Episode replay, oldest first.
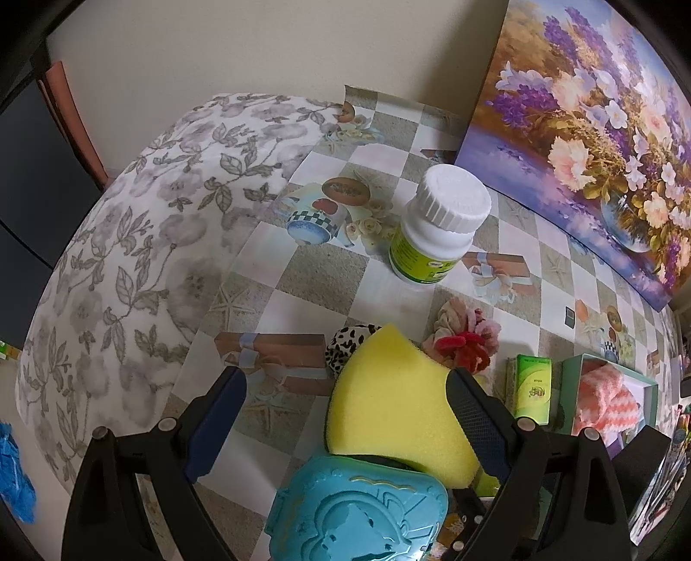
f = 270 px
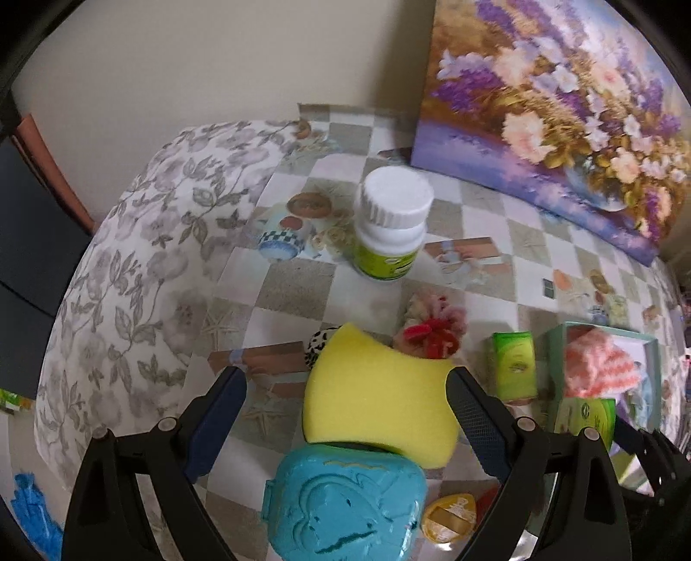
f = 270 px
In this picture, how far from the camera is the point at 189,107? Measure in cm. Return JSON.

{"value_cm": 37.0}

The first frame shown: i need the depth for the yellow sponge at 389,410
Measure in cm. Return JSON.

{"value_cm": 11.6}

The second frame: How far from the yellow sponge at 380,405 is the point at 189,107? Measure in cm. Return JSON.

{"value_cm": 61.3}

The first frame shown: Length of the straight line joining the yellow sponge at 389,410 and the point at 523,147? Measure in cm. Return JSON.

{"value_cm": 34.0}

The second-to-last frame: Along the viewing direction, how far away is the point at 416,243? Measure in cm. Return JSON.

{"value_cm": 18.0}

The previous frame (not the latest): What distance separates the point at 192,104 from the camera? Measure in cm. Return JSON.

{"value_cm": 41.4}

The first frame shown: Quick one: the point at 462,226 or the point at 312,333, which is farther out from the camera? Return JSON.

{"value": "point at 312,333"}

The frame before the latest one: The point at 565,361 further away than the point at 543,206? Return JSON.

{"value": false}

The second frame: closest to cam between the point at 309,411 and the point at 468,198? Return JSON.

{"value": "point at 309,411"}

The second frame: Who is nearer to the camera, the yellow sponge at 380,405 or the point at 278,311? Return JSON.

{"value": "yellow sponge at 380,405"}

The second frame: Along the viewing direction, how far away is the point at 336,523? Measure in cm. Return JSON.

{"value_cm": 9.7}

